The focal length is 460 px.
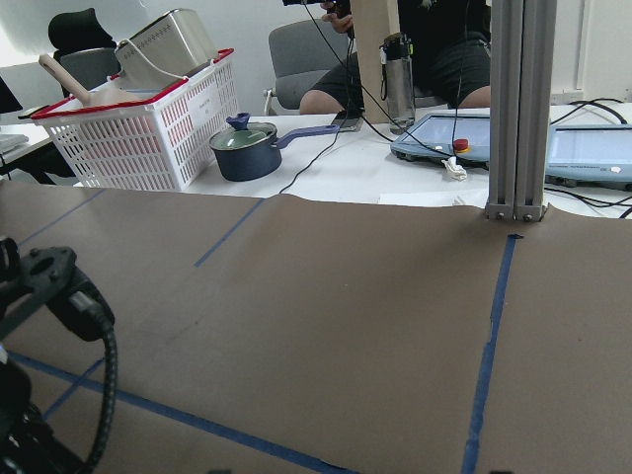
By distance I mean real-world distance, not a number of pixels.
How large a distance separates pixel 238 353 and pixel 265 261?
16.5cm

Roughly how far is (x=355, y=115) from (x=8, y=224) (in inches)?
35.19

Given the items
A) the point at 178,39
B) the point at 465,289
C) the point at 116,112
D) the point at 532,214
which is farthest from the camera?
the point at 178,39

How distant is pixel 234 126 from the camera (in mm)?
1107

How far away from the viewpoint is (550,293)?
0.476 meters

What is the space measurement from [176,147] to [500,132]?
765mm

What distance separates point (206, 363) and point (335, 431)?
16.7cm

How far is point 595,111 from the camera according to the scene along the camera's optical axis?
1.037 metres

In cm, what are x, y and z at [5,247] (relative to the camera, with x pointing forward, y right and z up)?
(29.1, -19.9, -0.8)

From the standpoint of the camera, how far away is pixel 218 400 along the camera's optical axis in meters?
0.443

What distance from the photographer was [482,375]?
0.409 meters

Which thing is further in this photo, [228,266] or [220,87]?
[220,87]

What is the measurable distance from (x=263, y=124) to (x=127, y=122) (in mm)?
317

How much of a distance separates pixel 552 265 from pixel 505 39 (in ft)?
0.814

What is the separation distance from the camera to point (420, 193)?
0.904m

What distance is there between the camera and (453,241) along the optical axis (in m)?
0.582

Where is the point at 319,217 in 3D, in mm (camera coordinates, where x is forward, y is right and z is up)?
(698, 4, 27)

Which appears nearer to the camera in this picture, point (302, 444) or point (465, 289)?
point (302, 444)

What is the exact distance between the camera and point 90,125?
3.364ft

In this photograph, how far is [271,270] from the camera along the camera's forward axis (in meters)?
0.608

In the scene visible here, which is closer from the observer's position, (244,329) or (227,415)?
(227,415)

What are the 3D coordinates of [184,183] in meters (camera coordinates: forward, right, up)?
(1.104, -0.321, 0.126)

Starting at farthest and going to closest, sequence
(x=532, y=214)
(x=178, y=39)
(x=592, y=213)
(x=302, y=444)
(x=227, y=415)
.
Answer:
(x=178, y=39), (x=592, y=213), (x=532, y=214), (x=227, y=415), (x=302, y=444)
